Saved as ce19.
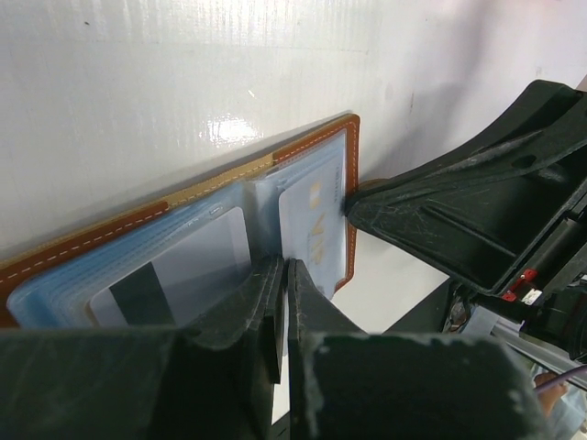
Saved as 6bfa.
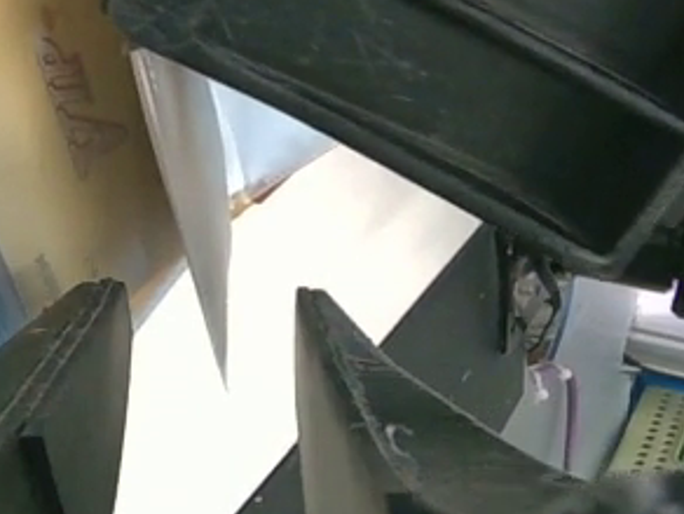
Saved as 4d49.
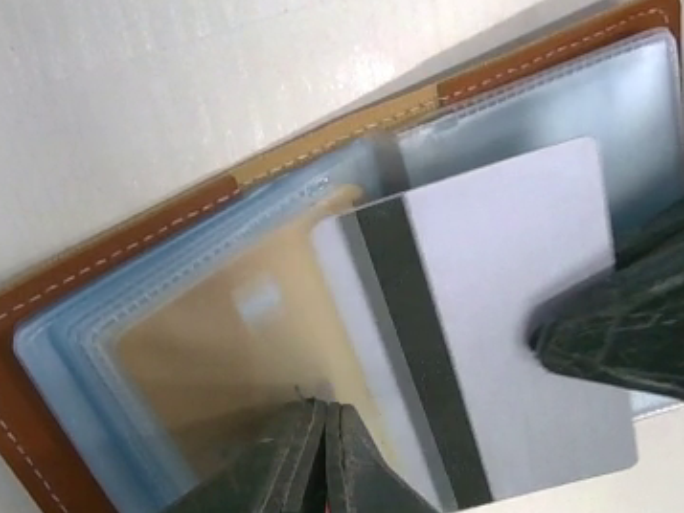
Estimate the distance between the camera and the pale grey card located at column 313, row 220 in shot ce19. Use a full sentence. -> The distance between the lens and the pale grey card located at column 313, row 220 in shot ce19 is 16.4 cm.
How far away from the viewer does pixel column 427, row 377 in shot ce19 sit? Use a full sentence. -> The estimated depth of pixel column 427, row 377 in shot ce19 from the camera is 3.0 cm.
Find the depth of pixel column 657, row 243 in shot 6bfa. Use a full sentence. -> Pixel column 657, row 243 in shot 6bfa is at a depth of 48.7 cm.
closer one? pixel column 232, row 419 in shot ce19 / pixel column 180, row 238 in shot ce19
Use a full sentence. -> Comparing pixel column 232, row 419 in shot ce19 with pixel column 180, row 238 in shot ce19, the nearer to the camera is pixel column 232, row 419 in shot ce19.
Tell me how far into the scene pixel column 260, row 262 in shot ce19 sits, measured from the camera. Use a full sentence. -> The distance between the lens and pixel column 260, row 262 in shot ce19 is 12.9 cm.
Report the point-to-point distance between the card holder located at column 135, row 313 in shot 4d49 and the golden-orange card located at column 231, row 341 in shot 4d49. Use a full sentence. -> The distance separating the card holder located at column 135, row 313 in shot 4d49 and the golden-orange card located at column 231, row 341 in shot 4d49 is roughly 1.9 cm.
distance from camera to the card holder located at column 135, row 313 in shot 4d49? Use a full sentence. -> The camera sees the card holder located at column 135, row 313 in shot 4d49 at a depth of 12.7 cm.
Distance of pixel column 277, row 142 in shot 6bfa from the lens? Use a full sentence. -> The estimated depth of pixel column 277, row 142 in shot 6bfa from the camera is 21.7 cm.
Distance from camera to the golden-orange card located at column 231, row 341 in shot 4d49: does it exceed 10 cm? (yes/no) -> Yes
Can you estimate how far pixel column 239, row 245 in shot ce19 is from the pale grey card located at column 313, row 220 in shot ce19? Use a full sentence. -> Taking depth into account, the pale grey card located at column 313, row 220 in shot ce19 and pixel column 239, row 245 in shot ce19 are 4.5 cm apart.
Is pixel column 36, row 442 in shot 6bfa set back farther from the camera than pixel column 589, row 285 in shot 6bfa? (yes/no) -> No
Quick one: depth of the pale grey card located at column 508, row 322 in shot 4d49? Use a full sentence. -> The z-distance from the camera to the pale grey card located at column 508, row 322 in shot 4d49 is 15.3 cm.
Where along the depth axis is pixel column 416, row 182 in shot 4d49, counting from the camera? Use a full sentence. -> Pixel column 416, row 182 in shot 4d49 appears at a camera distance of 15.0 cm.
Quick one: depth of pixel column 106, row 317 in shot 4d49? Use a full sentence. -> Along the camera's viewing axis, pixel column 106, row 317 in shot 4d49 is 12.5 cm out.
